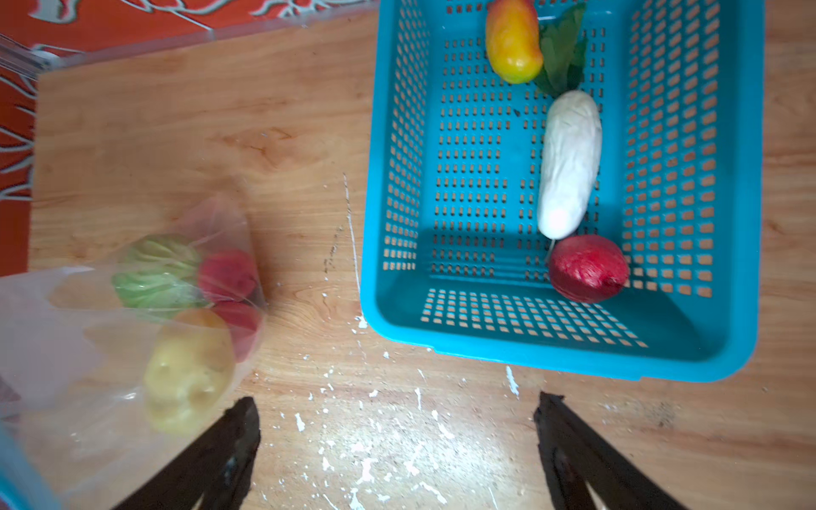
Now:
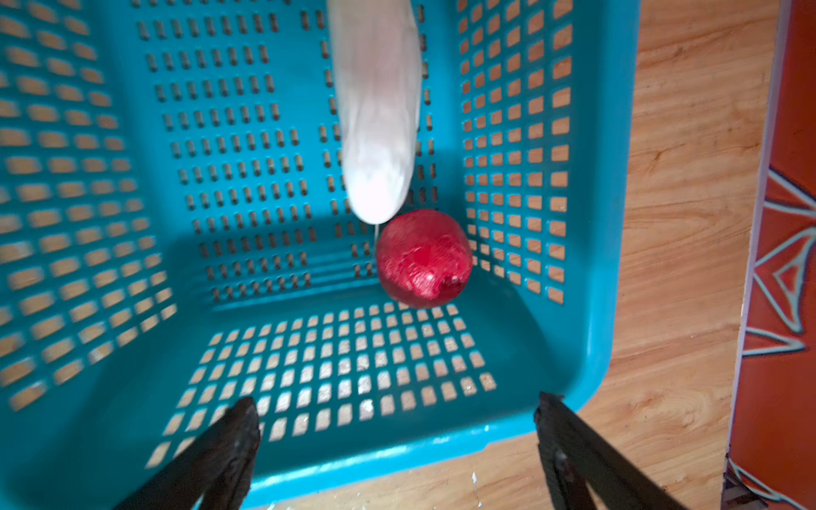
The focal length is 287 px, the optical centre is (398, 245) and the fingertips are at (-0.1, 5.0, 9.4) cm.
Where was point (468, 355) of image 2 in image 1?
[624, 332]
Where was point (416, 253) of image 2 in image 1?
[588, 253]
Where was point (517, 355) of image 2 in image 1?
[667, 337]
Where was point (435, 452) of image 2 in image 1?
[595, 367]
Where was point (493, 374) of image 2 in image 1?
[645, 342]
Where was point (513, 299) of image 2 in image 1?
[665, 304]
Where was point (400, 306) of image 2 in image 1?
[560, 302]
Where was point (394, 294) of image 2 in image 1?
[560, 286]
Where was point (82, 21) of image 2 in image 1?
[423, 120]
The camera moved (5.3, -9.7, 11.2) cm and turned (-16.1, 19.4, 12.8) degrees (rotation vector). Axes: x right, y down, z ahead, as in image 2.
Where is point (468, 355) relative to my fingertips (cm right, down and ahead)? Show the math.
Same point in image 1: (624, 332)
Lens distortion: small
Corrected for the turn = (624, 332) rotated by (16.1, -19.4, -12.8) degrees = (496, 209)
Disparity in y = 209 - 355 = -146 px
Pixels from centre = 209 - 245 = -36 px
Depth = (focal length * move down - pixels from centre * move ahead) / disparity = (287 * (-9.7) - (-36) * 11.2) / (-146) = (-2783.9 - (-403.2)) / (-146) = -2380.7 / (-146) = 16.3 cm
Right of the camera ≈ 4.0 cm
Down from the camera ≈ 5.9 cm
Offset = (right, down, depth) - fingertips = (4.0, 5.9, 16.3) - (-0.1, 5.0, 9.4) = (4.1, 0.9, 6.9) cm
Between the fingers? no
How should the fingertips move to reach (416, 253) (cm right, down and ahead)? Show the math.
Same point in image 1: (588, 253)
Lens distortion: small
Corrected for the turn = (588, 253) rotated by (16.1, -19.4, -12.8) degrees = (465, 147)
Disparity in y = 147 - 253 = -106 px
Pixels from centre = 147 - 245 = -98 px
Depth = (focal length * move down - pixels from centre * move ahead) / disparity = (287 * (-9.7) - (-98) * 11.2) / (-106) = (-2783.9 - (-1097.6)) / (-106) = -1686.3 / (-106) = 15.9 cm
Right of the camera = (x - centre x) * depth / focal length = (416 - 398) * 15.9 / 287 = 1.0 cm
Down from the camera = (y - centre y) * depth / focal length = (253 - 245) * 15.9 / 287 = 0.4 cm
Offset = (right, down, depth) - fingertips = (1.0, 0.4, 15.9) - (-0.1, 5.0, 9.4) = (1.1, -4.6, 6.5) cm
Between the fingers? no
